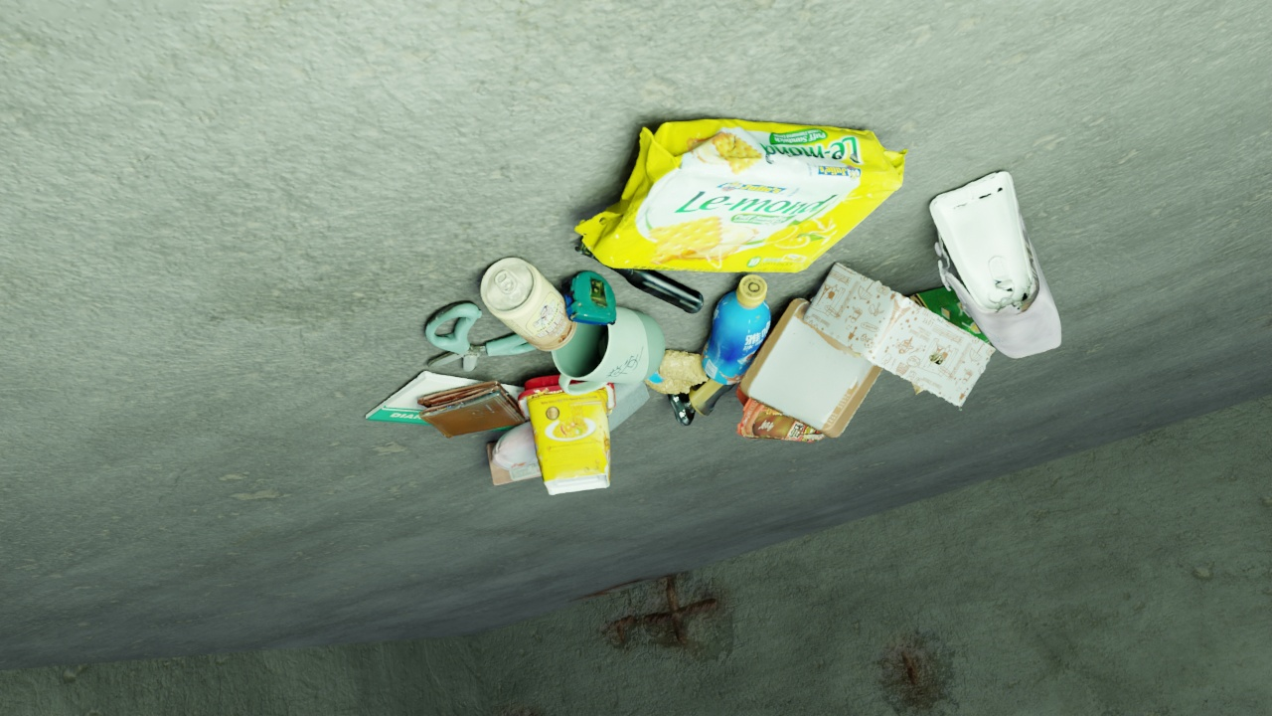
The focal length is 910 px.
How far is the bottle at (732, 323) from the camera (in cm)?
105.2
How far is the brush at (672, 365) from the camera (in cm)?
111.0
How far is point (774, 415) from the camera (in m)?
1.14
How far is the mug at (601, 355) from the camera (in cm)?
98.7
